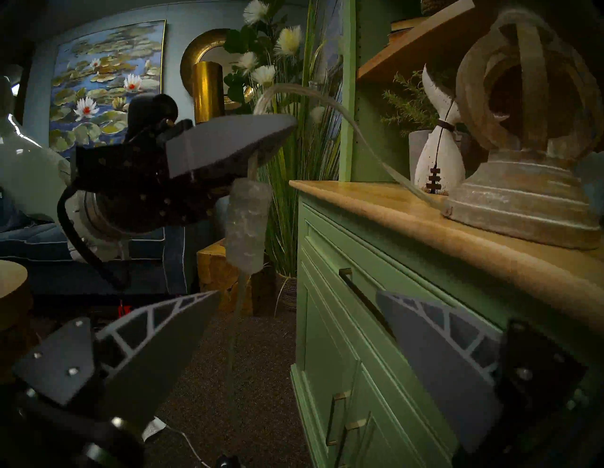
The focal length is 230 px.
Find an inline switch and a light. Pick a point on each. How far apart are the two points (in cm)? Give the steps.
Inline switch: at (246, 225), depth ≈ 14.3 cm
Light: at (523, 183), depth ≈ 12.6 cm
Gap across the image ≈ 18.5 cm
Depth gap = 14.3 - 12.6 = 1.7 cm
Total distance = √(gap across the image² + depth gap²) = √(18.5² + 1.7²) = 18.6 cm
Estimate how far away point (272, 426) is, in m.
0.692
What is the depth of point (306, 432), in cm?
63.9
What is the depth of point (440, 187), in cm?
37.7
